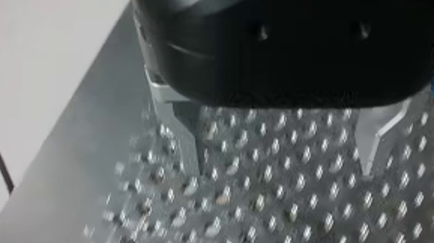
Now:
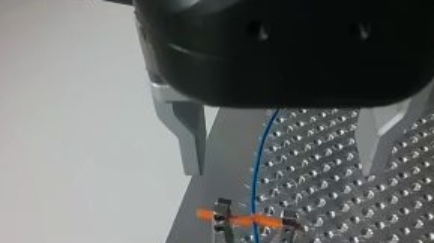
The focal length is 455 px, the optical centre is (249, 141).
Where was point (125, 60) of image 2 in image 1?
out of view
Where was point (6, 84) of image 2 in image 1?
out of view
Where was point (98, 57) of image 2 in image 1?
out of view
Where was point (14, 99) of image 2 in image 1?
out of view
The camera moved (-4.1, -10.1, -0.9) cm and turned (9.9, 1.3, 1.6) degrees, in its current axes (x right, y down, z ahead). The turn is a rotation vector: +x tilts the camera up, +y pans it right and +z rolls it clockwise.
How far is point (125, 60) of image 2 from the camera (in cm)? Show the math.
In image 1: out of view, so can't triangulate
Depth ≈ 53.9 cm
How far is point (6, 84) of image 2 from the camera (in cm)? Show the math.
In image 1: out of view, so can't triangulate
Depth ≈ 49.1 cm
